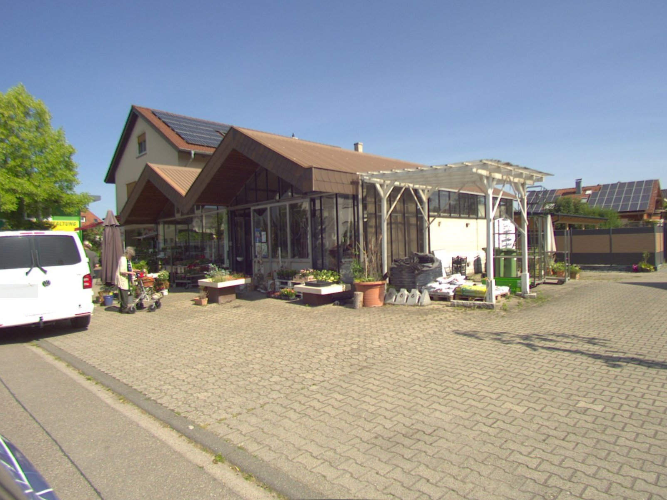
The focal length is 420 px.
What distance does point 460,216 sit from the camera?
1352 cm

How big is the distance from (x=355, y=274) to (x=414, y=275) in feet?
4.82

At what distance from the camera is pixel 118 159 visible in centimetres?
2740

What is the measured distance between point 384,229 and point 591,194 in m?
49.8

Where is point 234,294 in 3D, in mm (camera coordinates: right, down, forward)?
(-2585, 1134, 10901)

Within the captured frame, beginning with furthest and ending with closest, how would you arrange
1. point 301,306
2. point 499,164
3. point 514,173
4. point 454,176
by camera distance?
point 301,306, point 454,176, point 514,173, point 499,164

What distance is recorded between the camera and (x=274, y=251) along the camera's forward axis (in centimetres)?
1323

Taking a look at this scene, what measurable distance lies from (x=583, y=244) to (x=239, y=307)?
63.2ft

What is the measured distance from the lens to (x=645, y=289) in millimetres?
10251

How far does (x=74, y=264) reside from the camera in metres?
7.90

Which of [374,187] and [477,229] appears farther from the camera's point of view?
[477,229]

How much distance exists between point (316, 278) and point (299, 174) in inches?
111

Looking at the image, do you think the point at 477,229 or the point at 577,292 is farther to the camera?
the point at 477,229

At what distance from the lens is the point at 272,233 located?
15418 mm

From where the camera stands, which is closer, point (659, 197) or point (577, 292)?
point (577, 292)

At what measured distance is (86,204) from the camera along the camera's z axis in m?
30.8

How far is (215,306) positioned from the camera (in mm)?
10663

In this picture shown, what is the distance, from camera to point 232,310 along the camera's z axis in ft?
32.6

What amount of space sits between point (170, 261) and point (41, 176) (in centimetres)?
1640

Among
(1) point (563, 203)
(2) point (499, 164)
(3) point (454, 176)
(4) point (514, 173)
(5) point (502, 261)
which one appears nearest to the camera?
(2) point (499, 164)

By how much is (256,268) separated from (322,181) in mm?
4561

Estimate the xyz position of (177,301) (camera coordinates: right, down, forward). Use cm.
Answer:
(-434, 140, 1169)

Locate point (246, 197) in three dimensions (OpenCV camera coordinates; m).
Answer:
(-2.86, -1.68, 13.71)
